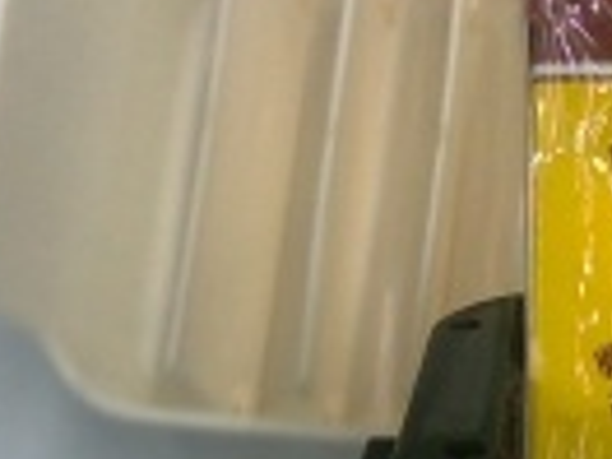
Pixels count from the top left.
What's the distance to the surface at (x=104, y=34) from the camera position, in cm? 27.3
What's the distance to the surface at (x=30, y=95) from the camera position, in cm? 24.6
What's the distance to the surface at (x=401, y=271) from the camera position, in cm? 29.6
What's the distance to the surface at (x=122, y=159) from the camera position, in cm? 28.3
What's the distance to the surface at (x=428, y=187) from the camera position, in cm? 30.2
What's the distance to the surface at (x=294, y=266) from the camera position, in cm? 28.6
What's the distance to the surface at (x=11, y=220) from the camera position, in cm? 24.0
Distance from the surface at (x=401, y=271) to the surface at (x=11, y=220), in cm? 10.6
